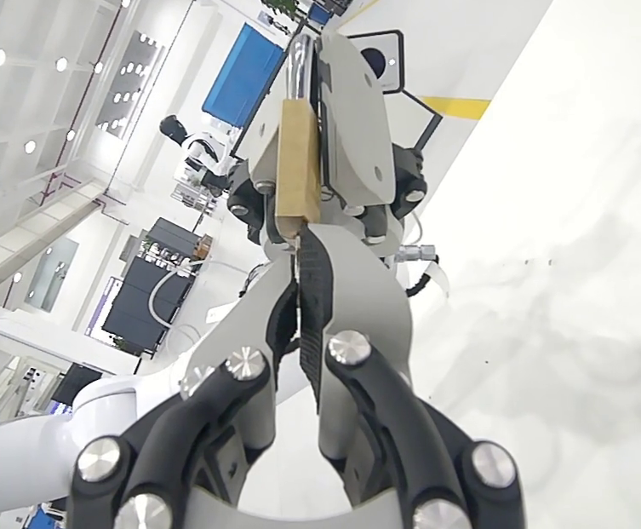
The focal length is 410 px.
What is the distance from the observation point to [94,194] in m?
6.914

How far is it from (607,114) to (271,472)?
0.580 meters

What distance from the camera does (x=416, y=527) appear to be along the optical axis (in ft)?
0.223

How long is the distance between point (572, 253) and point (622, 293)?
0.189ft

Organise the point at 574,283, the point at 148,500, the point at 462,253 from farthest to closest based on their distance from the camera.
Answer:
the point at 462,253 → the point at 574,283 → the point at 148,500

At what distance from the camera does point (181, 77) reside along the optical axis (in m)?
6.647

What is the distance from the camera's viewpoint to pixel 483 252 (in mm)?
429

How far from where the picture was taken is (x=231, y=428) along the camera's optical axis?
9.1 centimetres

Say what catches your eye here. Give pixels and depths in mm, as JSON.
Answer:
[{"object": "brass lock", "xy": [294, 160], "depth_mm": 153}]

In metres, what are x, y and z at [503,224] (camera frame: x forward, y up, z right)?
(0.420, 0.042, 0.186)

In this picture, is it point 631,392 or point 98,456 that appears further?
point 631,392

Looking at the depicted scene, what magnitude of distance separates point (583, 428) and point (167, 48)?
789.5 cm

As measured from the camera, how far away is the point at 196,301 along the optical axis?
15.726 feet

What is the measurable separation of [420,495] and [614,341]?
0.893 feet

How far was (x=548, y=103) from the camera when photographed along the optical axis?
1.427ft

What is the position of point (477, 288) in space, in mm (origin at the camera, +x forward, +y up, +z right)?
(413, -21, 157)

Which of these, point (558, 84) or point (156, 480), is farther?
point (558, 84)

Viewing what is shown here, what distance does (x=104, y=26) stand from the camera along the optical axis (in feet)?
20.274
